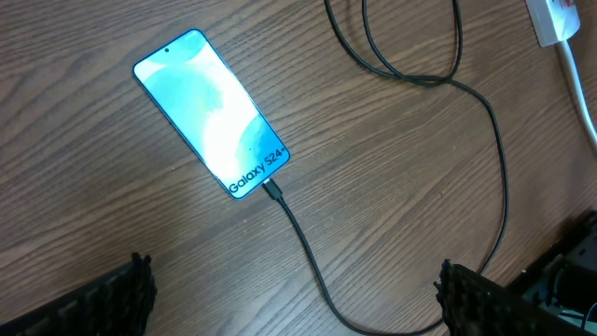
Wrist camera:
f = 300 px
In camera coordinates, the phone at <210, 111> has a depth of 11.4 inches.
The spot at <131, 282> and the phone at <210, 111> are 9.0 inches apart.
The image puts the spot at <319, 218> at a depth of 13.4 inches.
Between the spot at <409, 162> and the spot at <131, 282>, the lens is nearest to the spot at <131, 282>.
